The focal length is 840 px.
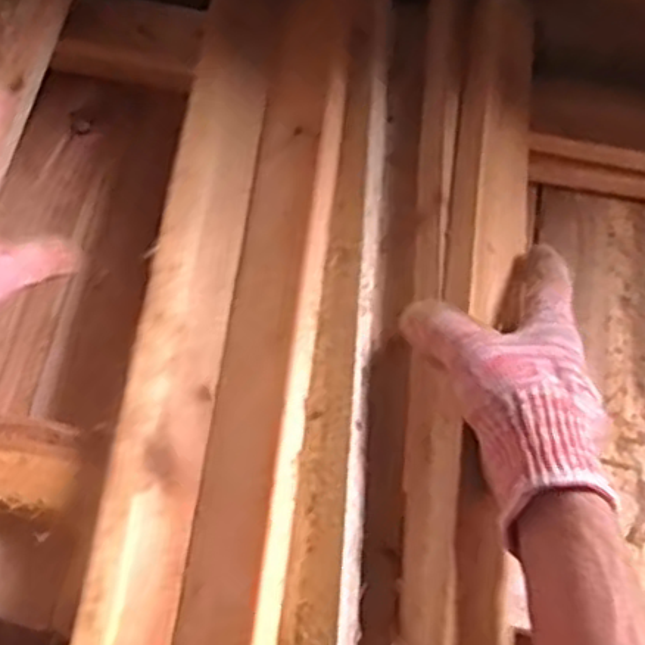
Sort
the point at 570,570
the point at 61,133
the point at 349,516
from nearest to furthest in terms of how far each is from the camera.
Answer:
the point at 570,570
the point at 349,516
the point at 61,133

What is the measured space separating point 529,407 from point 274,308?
15.7 centimetres

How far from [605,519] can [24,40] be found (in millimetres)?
467

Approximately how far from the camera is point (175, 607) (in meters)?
0.43

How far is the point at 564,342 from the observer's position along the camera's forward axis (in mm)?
461

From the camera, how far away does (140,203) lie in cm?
60.2

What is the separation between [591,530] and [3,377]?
0.36m

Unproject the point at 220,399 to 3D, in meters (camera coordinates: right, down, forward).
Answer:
(-0.061, 0.045, 0.488)

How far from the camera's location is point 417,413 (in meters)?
0.48

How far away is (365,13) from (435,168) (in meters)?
0.13

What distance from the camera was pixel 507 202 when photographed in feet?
1.84

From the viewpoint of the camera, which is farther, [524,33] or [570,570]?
[524,33]

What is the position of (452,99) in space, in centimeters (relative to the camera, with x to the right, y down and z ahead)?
(8.2, -14.7, 58.4)

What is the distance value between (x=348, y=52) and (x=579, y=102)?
0.20 meters

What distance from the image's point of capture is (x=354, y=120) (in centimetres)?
55.9

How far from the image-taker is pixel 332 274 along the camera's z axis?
512 millimetres

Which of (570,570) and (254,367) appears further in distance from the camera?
(254,367)

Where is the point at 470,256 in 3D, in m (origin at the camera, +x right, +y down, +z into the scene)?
(0.082, -0.037, 0.510)

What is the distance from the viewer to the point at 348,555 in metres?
0.43

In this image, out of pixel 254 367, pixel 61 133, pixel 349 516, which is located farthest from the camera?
pixel 61 133

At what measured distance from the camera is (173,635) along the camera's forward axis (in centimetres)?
42.7

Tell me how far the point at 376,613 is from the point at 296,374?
0.442ft
